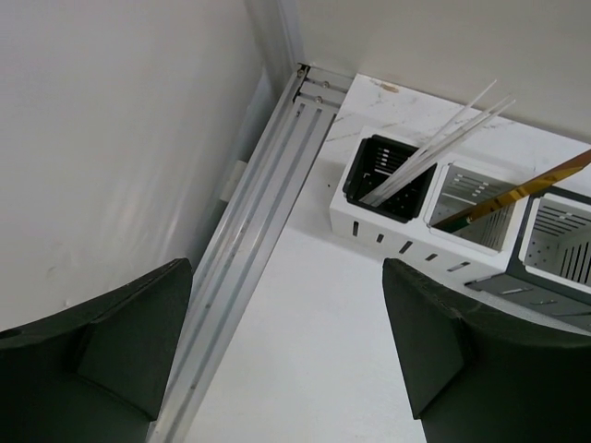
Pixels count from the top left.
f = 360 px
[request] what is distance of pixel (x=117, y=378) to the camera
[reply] I'd say 90 mm.
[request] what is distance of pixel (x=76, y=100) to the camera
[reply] I'd say 296 mm.
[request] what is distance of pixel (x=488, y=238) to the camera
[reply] I'd say 412 mm.
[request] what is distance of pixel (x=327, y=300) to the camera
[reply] I'd say 491 mm.
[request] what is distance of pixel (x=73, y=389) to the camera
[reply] I'd say 73 mm.
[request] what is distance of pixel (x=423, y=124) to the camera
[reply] I'd say 540 mm.
